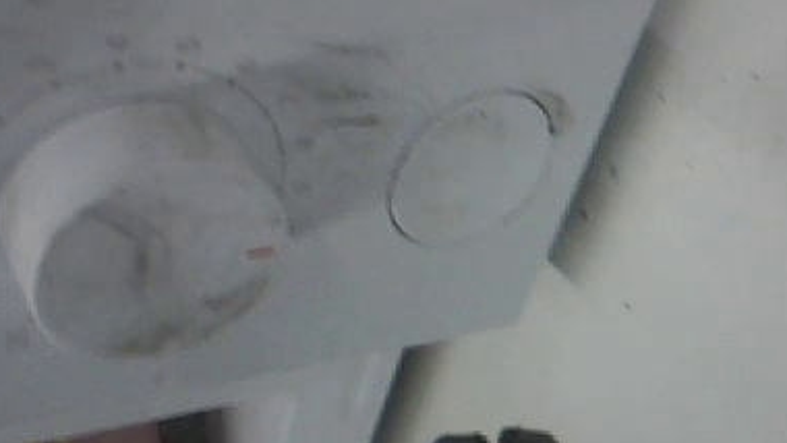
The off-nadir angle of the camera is 59 deg.
